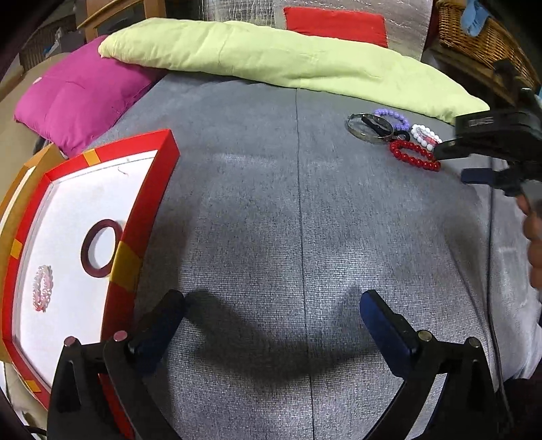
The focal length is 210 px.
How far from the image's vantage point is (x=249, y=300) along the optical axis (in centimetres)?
11.5

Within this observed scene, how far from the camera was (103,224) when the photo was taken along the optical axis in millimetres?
133

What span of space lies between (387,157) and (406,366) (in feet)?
0.666

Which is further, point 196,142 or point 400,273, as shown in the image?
point 196,142

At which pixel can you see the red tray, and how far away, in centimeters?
(142, 206), 12.3 centimeters

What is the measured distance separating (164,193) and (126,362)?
0.466ft

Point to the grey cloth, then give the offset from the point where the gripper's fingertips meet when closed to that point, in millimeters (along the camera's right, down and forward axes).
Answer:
(298, 216), offset (20, -46, 17)

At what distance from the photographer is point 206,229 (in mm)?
140

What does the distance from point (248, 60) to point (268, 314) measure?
1.180 feet

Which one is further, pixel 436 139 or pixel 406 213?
pixel 436 139

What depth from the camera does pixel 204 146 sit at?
0.643 feet

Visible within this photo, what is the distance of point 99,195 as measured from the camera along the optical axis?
0.158 meters

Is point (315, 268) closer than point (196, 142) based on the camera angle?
Yes

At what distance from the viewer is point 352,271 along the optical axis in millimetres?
123

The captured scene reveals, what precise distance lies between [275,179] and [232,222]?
0.054m

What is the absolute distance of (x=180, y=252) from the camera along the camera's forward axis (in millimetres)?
130

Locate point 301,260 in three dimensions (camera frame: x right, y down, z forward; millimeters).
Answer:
(19, 18, 129)

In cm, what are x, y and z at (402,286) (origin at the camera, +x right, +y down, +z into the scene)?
(8.8, 3.6, 11.5)

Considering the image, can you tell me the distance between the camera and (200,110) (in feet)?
0.808

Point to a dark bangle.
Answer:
(100, 247)
